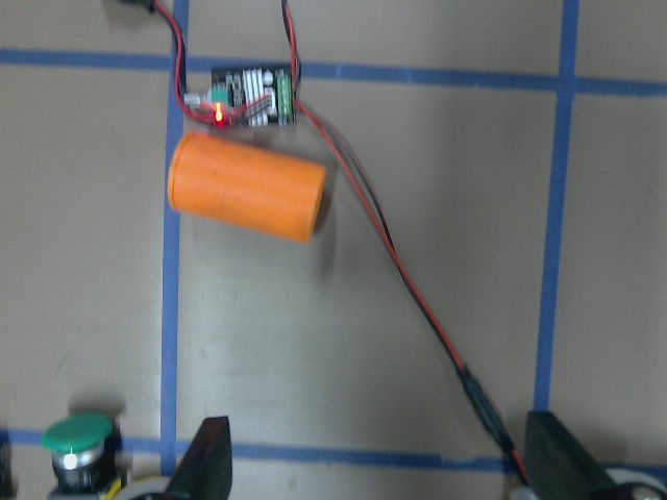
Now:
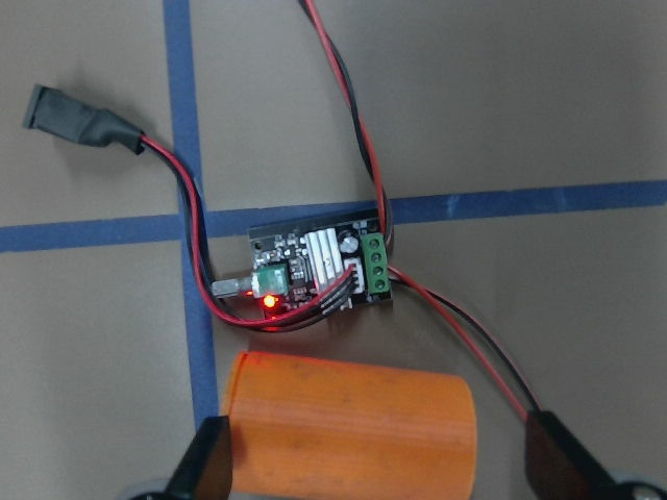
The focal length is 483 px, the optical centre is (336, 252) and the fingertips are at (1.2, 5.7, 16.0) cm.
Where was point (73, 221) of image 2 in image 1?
[106, 52]
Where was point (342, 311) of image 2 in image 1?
[264, 130]
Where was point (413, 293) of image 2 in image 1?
[308, 121]
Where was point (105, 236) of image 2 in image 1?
[125, 63]
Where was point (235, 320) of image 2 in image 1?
[194, 115]
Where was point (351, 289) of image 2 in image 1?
[267, 107]
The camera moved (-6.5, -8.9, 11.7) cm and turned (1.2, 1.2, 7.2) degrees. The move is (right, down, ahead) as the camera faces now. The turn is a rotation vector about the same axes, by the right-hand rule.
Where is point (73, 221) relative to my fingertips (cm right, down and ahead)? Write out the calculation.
Same point in image 1: (106, 52)
Lens distortion: small
With the camera's turn undone = (106, 52) rotated by (-1.2, -1.2, -7.2) degrees = (73, 93)
Parallax in y = 93 - 221 = -128 px
Pixels from centre = 93 - 252 = -159 px
Depth = (focal length × move down - pixels from centre × move ahead) / parallax = (483 × (-8.9) - (-159) × 11.7) / (-128) = (-4298.7 - (-1860.3)) / (-128) = -2438.4 / (-128) = 19.1 cm
Right of the camera = (x - centre x) × depth / focal length = (73 - 336) × 19.1 / 483 = -10.4 cm
Down from the camera = (y - centre y) × depth / focal length = (221 - 252) × 19.1 / 483 = -1.2 cm
From the fingertips = (right, down, depth) - fingertips = (-10.4, -1.2, 19.1) - (1.2, 5.7, 16.0) = (-11.6, -6.9, 3.1) cm
Between the fingers? no
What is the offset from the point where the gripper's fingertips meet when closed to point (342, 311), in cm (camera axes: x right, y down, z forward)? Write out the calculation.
Same point in image 1: (264, 130)
Lens distortion: small
With the camera's turn undone = (264, 130) rotated by (-1.2, -1.2, -7.2) degrees = (240, 151)
Parallax in y = 151 - 311 = -160 px
Pixels from centre = 151 - 252 = -101 px
Depth = (focal length × move down - pixels from centre × move ahead) / parallax = (483 × (-8.9) - (-101) × 11.7) / (-160) = (-4298.7 - (-1181.7)) / (-160) = -3117 / (-160) = 19.5 cm
Right of the camera = (x - centre x) × depth / focal length = (342 - 336) × 19.5 / 483 = 0.2 cm
Down from the camera = (y - centre y) × depth / focal length = (311 - 252) × 19.5 / 483 = 2.4 cm
From the fingertips = (right, down, depth) - fingertips = (0.2, 2.4, 19.5) - (1.2, 5.7, 16.0) = (-1.0, -3.3, 3.5) cm
Between the fingers? no
